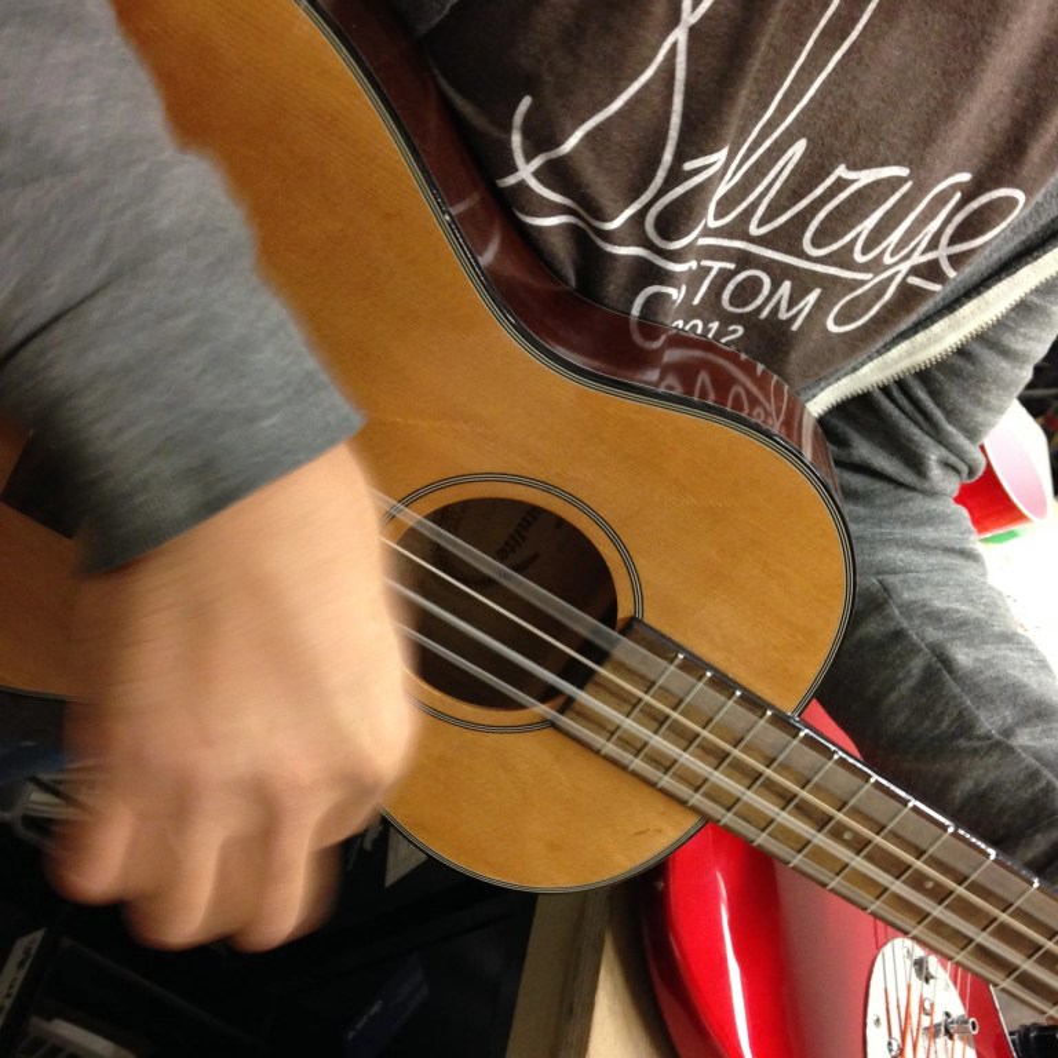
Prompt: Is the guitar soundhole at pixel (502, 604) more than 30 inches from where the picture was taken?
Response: No

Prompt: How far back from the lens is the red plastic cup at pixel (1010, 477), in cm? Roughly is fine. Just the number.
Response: 72

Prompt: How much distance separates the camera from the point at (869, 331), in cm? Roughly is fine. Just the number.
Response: 48

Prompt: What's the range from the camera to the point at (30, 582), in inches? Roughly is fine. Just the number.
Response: 16

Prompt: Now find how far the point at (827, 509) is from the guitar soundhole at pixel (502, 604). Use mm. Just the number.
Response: 123

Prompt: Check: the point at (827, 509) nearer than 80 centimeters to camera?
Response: Yes

